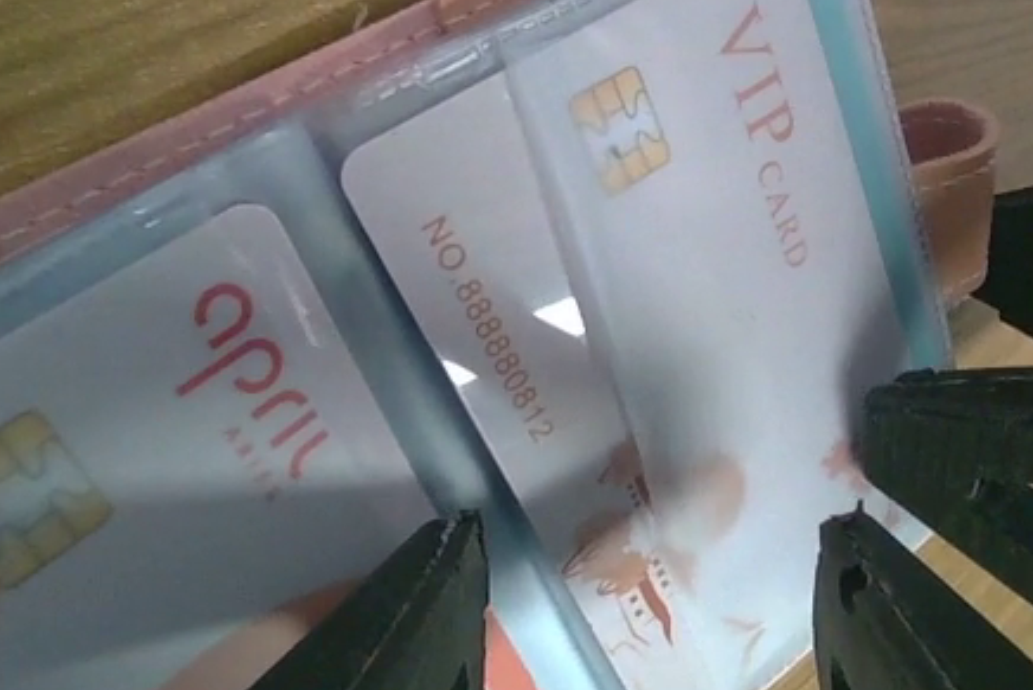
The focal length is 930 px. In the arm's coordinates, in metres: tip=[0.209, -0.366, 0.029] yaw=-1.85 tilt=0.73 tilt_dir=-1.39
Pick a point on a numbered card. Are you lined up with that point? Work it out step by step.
Numbered card: pixel (467, 340)
Going straight down, the gripper lands at: (591, 541)
Error right in the image ≈ -0.015 m
Error up in the image ≈ 0.026 m
Image right, in the arm's axes = (cos(yaw), sin(yaw)) = (cos(-1.85), sin(-1.85)) = (-0.276, -0.961)
Image up, in the arm's axes = (-sin(yaw), cos(yaw)) = (0.961, -0.276)
Move = error right × image right + error up × image up = -0.015 × (-0.276, -0.961) + 0.026 × (0.961, -0.276) = (0.029, 0.007) m
Goal = tip + move = (0.209, -0.366) + (0.029, 0.007) = (0.238, -0.359) m
Length of the move = √(0.029² + 0.007²) = 0.030 m
Lined up (within 0.02 m)? 0.030 ≥ 0.02, so no
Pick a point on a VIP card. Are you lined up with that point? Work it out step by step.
VIP card: pixel (716, 259)
Going straight down, the gripper lands at: (591, 541)
Error right in the image ≈ 0.015 m
Error up in the image ≈ 0.031 m
Image right, in the arm's axes = (cos(yaw), sin(yaw)) = (cos(-1.85), sin(-1.85)) = (-0.276, -0.961)
Image up, in the arm's axes = (-sin(yaw), cos(yaw)) = (0.961, -0.276)
Move = error right × image right + error up × image up = 0.015 × (-0.276, -0.961) + 0.031 × (0.961, -0.276) = (0.026, -0.023) m
Goal = tip + move = (0.209, -0.366) + (0.026, -0.023) = (0.235, -0.389) m
Length of the move = √(0.026² + (-0.023)²) = 0.035 m
Lined up (within 0.02 m)? 0.035 ≥ 0.02, so no
